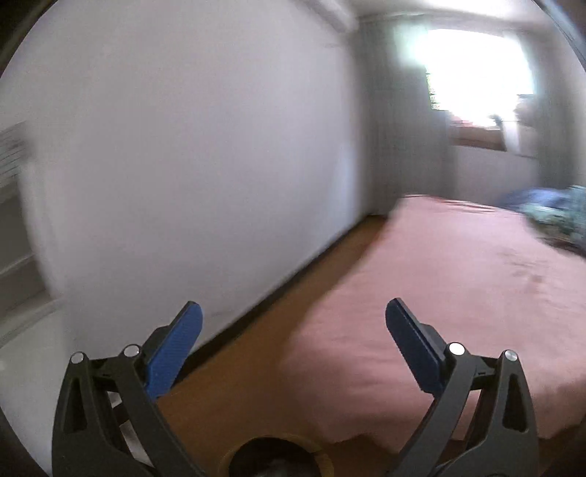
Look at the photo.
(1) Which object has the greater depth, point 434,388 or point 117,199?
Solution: Point 117,199
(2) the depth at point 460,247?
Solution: 32.9 inches
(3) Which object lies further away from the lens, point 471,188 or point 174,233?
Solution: Point 471,188
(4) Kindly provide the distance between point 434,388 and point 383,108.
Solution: 119.3 inches
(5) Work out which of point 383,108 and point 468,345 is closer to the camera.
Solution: Point 468,345
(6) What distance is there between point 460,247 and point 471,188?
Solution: 81.3 inches
